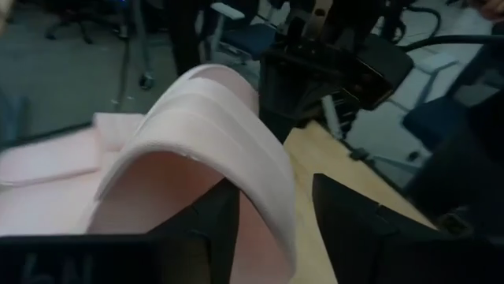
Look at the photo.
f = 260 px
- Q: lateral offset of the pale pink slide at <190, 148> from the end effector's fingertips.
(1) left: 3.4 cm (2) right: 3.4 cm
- 1
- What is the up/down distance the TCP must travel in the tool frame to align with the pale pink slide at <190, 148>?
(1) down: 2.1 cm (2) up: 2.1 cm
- 2
